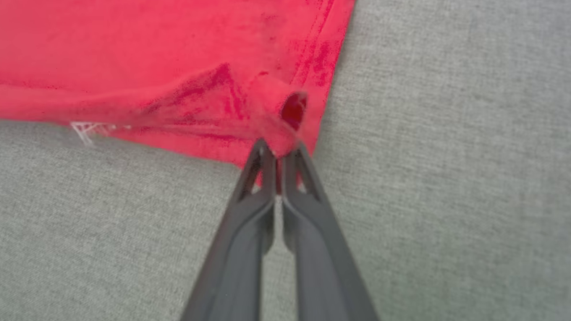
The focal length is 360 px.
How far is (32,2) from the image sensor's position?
0.195 meters

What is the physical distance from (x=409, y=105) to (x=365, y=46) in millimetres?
35

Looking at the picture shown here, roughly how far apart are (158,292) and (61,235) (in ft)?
0.182

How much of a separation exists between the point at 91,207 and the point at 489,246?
16.8cm

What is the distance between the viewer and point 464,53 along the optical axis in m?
0.159

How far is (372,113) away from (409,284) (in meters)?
0.070

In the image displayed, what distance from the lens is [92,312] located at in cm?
15.0

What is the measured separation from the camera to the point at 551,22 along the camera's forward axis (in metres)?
0.161

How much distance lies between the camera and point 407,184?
0.146 m

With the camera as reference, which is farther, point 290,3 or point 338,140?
point 290,3

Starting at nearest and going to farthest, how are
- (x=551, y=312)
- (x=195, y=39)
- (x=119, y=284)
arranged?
(x=551, y=312) < (x=119, y=284) < (x=195, y=39)

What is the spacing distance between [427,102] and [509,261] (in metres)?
0.069

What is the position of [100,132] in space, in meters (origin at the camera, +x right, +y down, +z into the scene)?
(-0.090, -0.014, 0.167)

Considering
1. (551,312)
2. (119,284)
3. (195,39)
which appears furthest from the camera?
(195,39)

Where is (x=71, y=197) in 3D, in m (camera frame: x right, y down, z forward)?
(-0.100, 0.017, 0.163)

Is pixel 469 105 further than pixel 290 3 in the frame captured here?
No

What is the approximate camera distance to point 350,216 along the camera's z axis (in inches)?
5.70

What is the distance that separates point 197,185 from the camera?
155 millimetres

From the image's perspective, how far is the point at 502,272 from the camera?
135 mm

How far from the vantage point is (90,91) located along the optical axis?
17.0 centimetres

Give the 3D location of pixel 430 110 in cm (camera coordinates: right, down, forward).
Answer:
(6.2, -2.2, 15.3)

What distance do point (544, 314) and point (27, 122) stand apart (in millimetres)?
242

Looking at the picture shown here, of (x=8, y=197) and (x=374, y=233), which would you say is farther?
(x=8, y=197)
